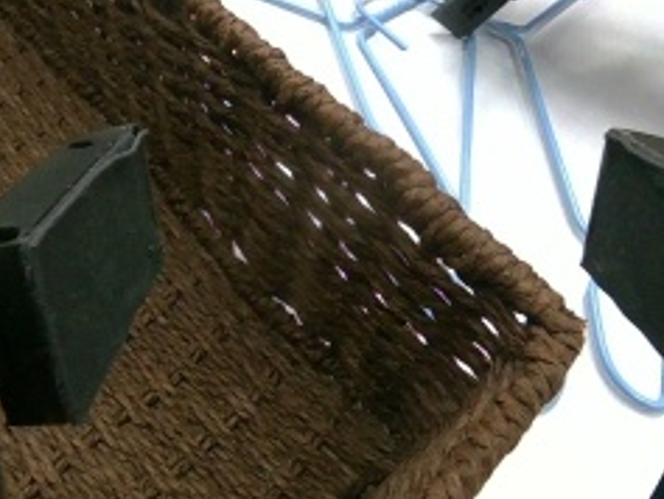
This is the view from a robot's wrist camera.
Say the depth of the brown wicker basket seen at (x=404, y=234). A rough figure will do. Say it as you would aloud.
Six inches.

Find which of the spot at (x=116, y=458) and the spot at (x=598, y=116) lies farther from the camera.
The spot at (x=598, y=116).

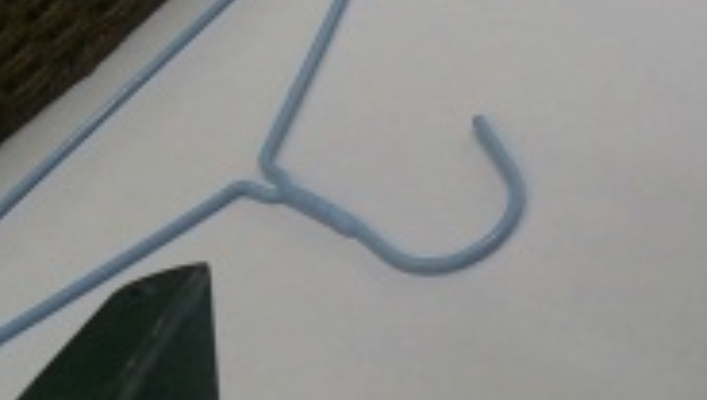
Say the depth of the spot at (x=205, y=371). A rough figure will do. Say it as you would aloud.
Four inches.

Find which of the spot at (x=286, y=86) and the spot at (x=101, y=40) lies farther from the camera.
The spot at (x=101, y=40).

